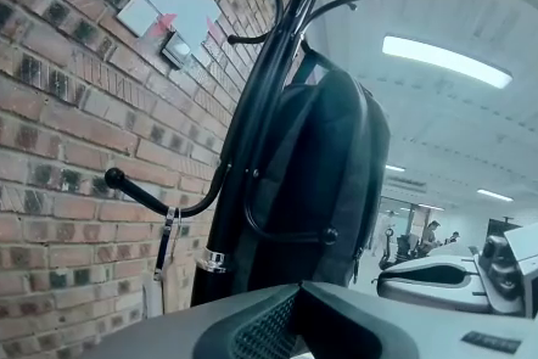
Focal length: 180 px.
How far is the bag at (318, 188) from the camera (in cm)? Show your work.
Physical span ~ 15.0 cm
Opposite edges: (260, 174), (378, 204)
Apparent span = sqrt((378 - 260)**2 + (204 - 174)**2) = 122 px
Depth = focal length * physical span / apparent span = 180 * 15.0 / 122 = 22.1 cm
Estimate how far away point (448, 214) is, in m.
3.877
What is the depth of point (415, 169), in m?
3.769
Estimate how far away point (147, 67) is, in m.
0.338
